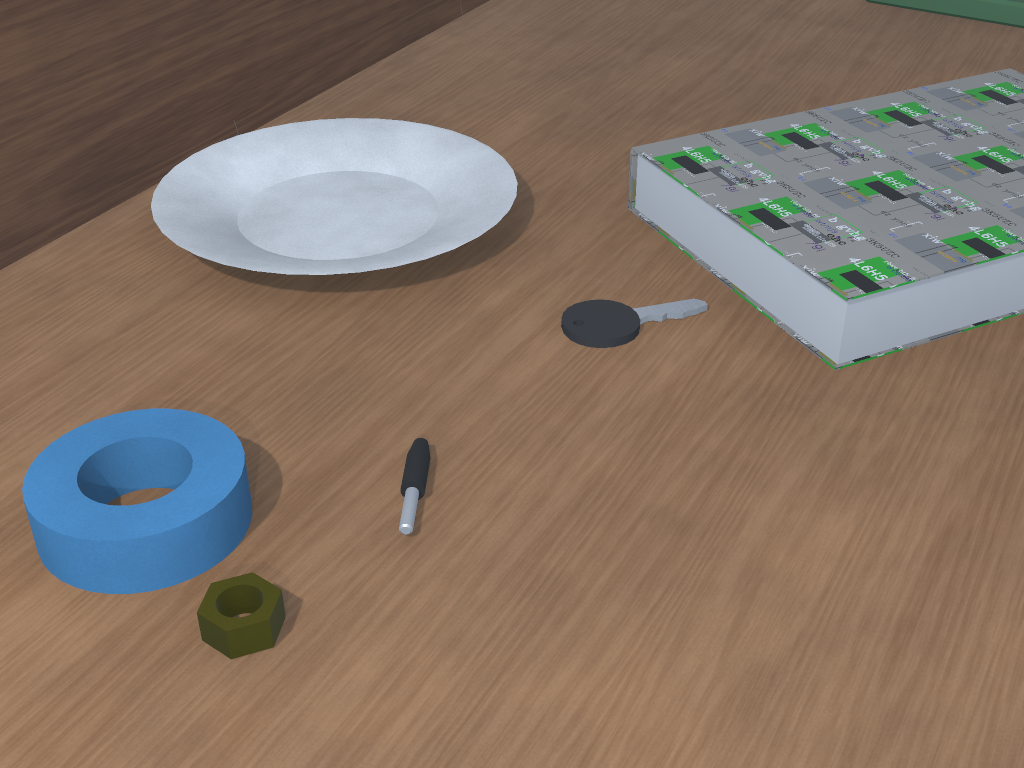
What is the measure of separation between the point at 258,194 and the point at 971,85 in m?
0.323

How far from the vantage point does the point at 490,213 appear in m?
0.511

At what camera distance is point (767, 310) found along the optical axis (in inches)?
18.64

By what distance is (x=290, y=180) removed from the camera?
0.562 meters

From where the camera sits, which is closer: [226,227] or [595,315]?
[595,315]

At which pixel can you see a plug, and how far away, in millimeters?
[414,482], 380 millimeters

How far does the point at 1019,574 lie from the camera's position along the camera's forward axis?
0.356 meters

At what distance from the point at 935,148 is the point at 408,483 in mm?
281

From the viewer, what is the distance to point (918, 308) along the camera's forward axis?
0.447 metres

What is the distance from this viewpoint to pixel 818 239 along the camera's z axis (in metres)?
0.461

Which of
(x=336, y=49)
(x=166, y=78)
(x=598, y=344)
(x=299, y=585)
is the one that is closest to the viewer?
(x=299, y=585)

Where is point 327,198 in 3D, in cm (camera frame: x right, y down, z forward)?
(-7.8, -7.9, 54.7)

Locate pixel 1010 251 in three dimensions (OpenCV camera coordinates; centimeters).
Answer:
(17.5, -4.6, 45.3)

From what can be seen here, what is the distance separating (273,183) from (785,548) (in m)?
0.297

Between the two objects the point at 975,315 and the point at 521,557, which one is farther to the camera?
the point at 975,315

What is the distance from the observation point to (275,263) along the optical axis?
0.480 meters

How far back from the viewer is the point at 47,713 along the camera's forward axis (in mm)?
316

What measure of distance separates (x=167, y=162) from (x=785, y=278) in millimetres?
503
